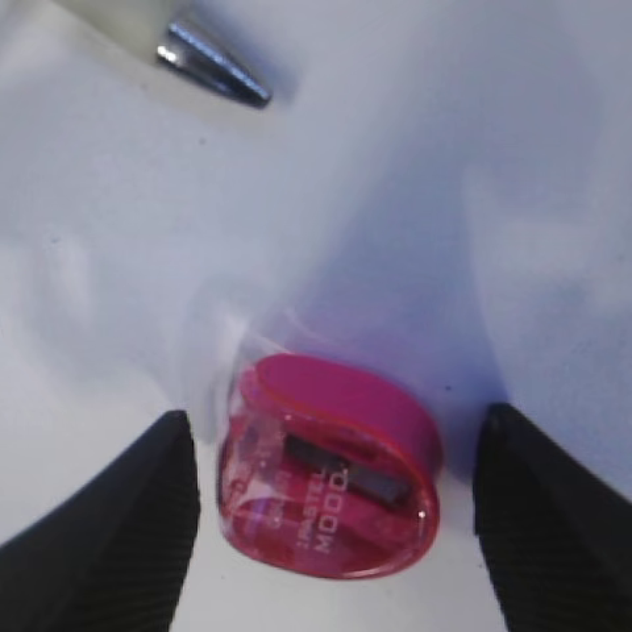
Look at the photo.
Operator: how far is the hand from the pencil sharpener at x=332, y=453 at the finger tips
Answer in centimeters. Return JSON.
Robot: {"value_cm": 1.1}
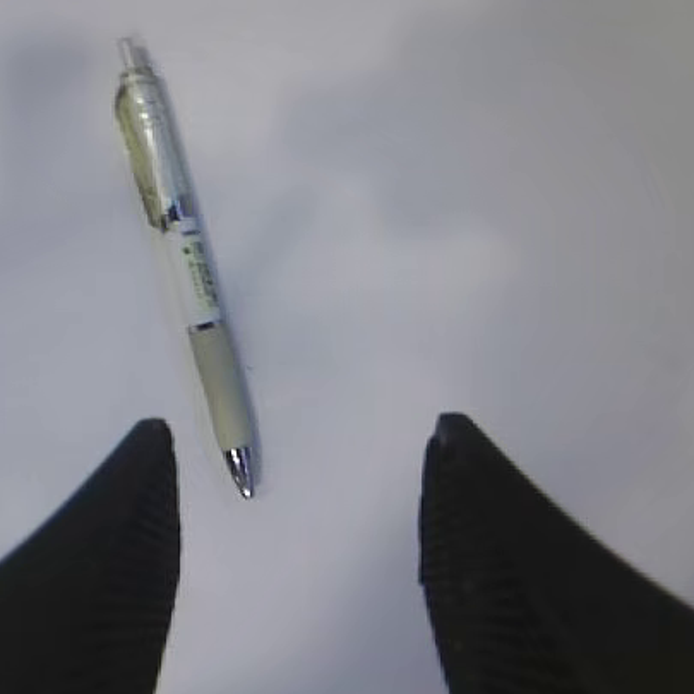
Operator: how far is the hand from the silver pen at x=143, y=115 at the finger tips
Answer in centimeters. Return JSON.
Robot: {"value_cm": 17.1}
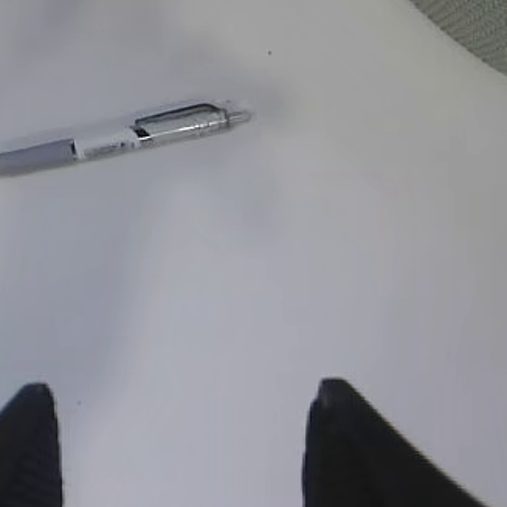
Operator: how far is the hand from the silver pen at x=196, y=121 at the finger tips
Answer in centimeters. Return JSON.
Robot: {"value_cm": 29.2}
